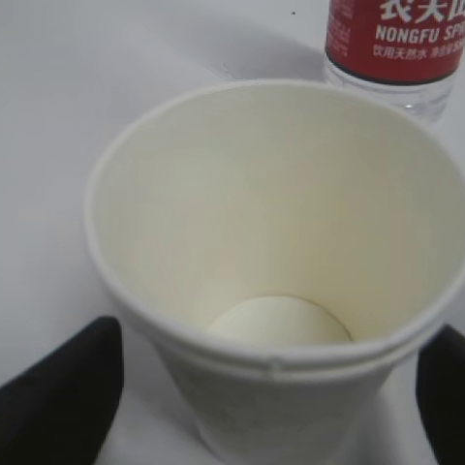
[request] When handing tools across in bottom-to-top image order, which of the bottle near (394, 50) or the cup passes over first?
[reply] the cup
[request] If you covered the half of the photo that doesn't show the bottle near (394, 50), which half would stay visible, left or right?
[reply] right
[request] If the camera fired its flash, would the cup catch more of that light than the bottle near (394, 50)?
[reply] yes
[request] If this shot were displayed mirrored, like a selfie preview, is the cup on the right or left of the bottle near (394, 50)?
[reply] right
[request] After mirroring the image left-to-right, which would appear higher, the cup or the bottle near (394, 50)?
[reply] the bottle
